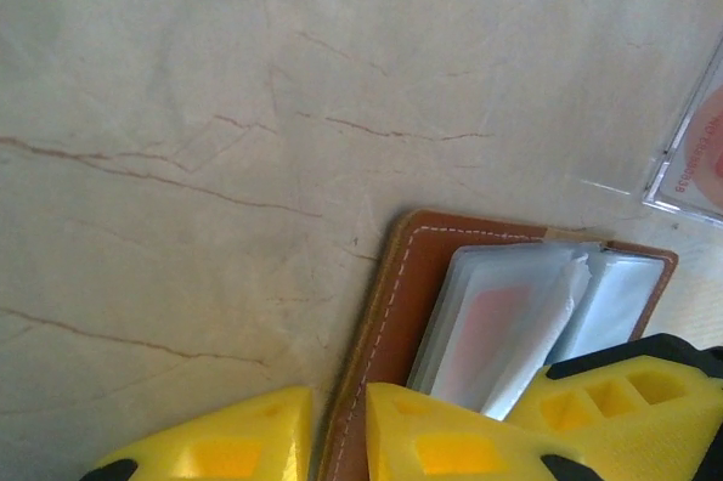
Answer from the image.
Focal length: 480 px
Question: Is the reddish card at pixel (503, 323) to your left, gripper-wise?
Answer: No.

